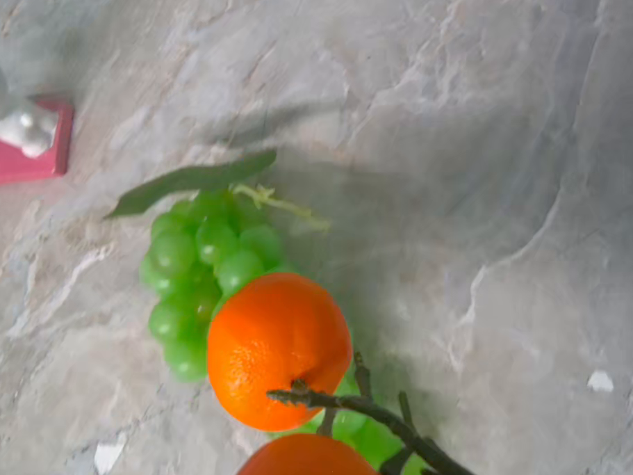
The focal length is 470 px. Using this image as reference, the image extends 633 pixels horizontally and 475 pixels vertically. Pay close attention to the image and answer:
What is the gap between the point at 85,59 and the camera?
328mm

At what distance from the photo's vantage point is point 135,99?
303mm

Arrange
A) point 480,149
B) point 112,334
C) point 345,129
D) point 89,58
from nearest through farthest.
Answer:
point 480,149, point 345,129, point 112,334, point 89,58

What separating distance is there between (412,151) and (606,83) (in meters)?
0.085

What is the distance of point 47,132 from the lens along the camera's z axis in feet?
0.997

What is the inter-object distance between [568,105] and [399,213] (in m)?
0.084

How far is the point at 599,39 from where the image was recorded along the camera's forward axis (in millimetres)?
208

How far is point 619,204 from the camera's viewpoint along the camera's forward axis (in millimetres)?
190

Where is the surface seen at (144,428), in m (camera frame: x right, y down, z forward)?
(-0.092, 0.097, 0.250)

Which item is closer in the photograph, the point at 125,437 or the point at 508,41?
the point at 508,41

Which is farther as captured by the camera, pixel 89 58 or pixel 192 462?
pixel 89 58

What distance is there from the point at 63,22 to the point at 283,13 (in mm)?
175

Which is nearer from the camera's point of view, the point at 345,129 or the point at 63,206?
the point at 345,129

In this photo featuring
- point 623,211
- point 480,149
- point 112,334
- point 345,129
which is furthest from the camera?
point 112,334

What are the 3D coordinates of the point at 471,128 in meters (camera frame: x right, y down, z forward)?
(0.073, -0.047, 0.220)

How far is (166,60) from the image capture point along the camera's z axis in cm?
30.0

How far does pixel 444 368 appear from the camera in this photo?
0.200 m

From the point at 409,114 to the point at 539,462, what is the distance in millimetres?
156

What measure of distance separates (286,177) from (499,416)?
14.8 centimetres

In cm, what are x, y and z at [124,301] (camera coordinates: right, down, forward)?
(-11.0, 3.5, 27.3)

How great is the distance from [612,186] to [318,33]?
0.163 m

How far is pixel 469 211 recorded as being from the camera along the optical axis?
212mm

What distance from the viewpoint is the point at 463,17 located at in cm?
23.4
